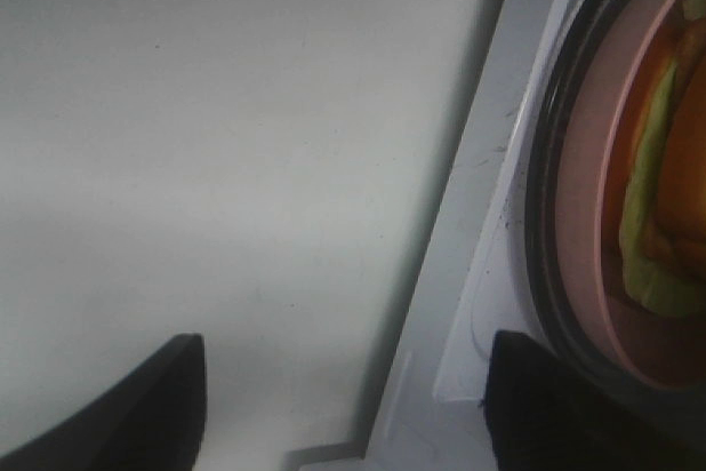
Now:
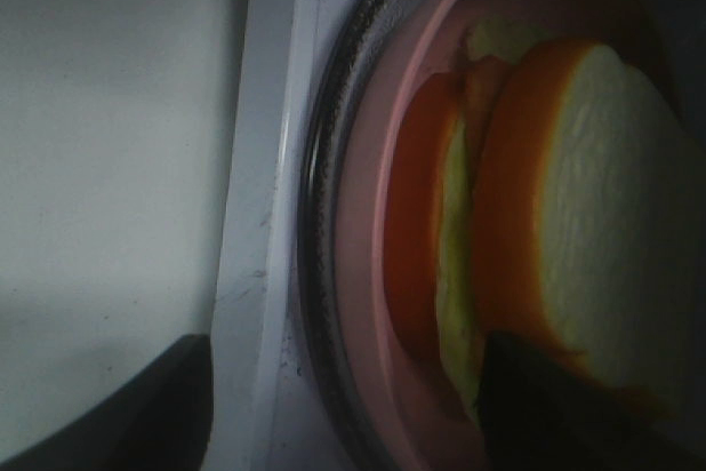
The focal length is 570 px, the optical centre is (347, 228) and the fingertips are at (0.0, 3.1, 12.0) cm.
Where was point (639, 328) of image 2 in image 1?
out of view
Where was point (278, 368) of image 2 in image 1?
[498, 218]
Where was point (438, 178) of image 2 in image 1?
[647, 102]
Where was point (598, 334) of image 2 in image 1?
out of view
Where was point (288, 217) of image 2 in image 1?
[529, 115]
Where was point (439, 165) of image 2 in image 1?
[650, 92]
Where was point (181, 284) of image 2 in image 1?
[422, 152]
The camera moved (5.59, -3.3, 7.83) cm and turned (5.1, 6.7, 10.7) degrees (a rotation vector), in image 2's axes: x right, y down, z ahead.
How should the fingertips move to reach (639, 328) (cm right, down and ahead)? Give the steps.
Same point in image 1: out of view, so can't triangulate
Estimated depth ≈ 19.4 cm
Right of the camera = (x − centre x) × depth / focal length = (639 − 347) × 19.4 / 570 = 9.9 cm
Down from the camera = (y − centre y) × depth / focal length = (328 − 228) × 19.4 / 570 = 3.4 cm
Offset = (right, down, depth) − fingertips = (9.9, 3.4, 19.4) − (0.0, 3.1, 12.0) = (9.9, 0.3, 7.4) cm
Between the fingers? no
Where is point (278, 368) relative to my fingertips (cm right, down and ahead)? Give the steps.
Same point in image 1: (498, 218)
Lens distortion: small
Corrected for the turn = (498, 218) rotated by (-5.1, -6.7, -10.7) degrees = (429, 247)
Disparity in x = 429 − 278 = 151 px
Pixels from centre = 429 − 347 = 82 px
Depth = (focal length × move right − pixels from centre × move ahead) / disparity = (570 × 5.59 − 82 × 7.83) / 151 = (3186.3 − 642.06) / 151 = 2544.24 / 151 = 16.8 cm
Right of the camera = (x − centre x) × depth / focal length = (278 − 347) × 16.8 / 570 = -2.0 cm
Down from the camera = (y − centre y) × depth / focal length = (368 − 228) × 16.8 / 570 = 4.1 cm
Offset = (right, down, depth) − fingertips = (-2.0, 4.1, 16.8) − (0.0, 3.1, 12.0) = (-2.0, 1.0, 4.8) cm
Between the fingers? no
